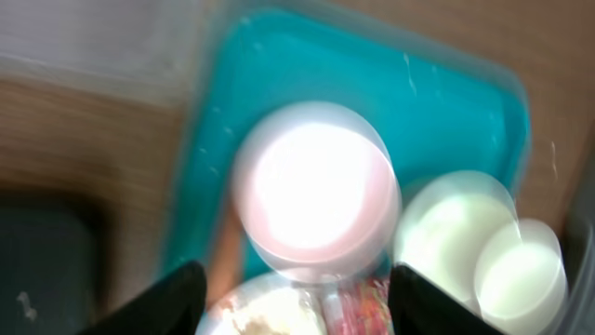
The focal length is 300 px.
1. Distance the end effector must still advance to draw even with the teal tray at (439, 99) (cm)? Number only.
21.1
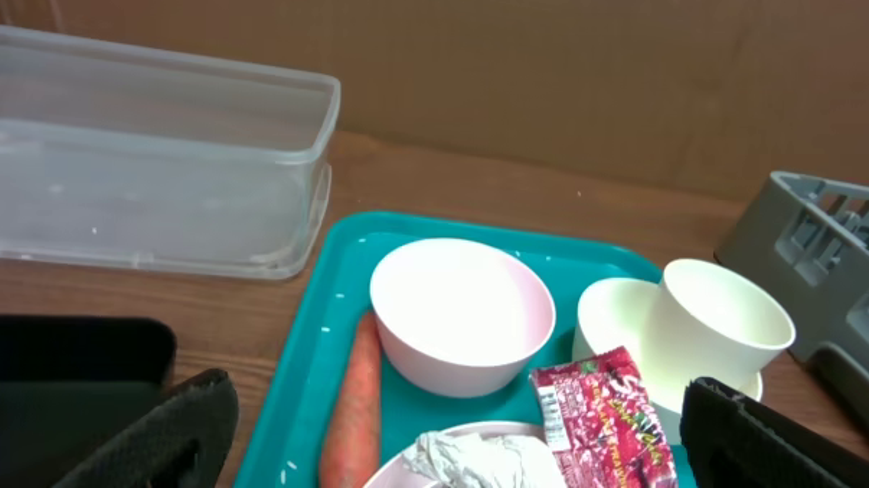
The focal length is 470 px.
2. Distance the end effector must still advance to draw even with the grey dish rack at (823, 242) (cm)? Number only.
27.6
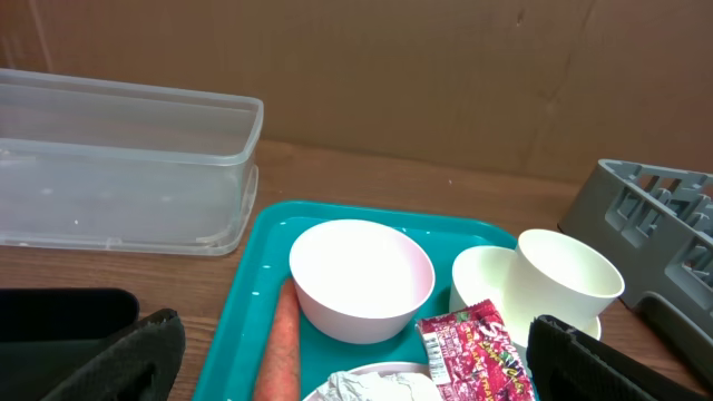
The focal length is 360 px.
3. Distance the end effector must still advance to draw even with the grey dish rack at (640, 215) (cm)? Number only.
27.4
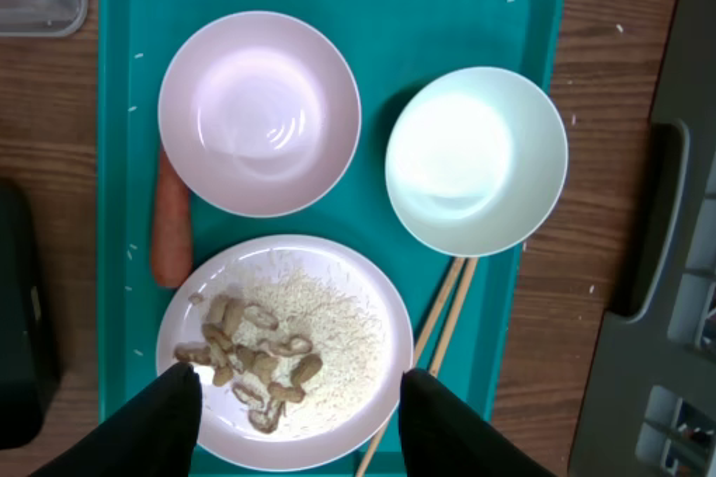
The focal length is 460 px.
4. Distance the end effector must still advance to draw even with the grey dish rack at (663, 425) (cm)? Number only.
15.5
